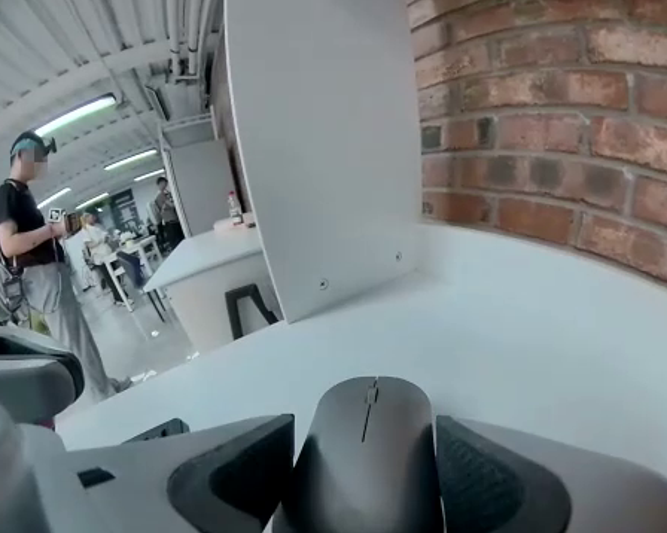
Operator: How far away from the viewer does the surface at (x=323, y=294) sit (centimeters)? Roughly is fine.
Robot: 28
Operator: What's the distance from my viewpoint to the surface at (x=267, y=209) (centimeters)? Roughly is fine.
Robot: 23
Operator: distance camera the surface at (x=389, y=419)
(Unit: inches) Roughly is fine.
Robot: 3
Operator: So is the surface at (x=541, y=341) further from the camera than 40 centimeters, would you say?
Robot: no
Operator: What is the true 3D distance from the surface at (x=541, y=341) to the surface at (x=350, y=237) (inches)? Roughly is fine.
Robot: 10
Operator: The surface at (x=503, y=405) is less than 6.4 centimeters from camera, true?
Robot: no
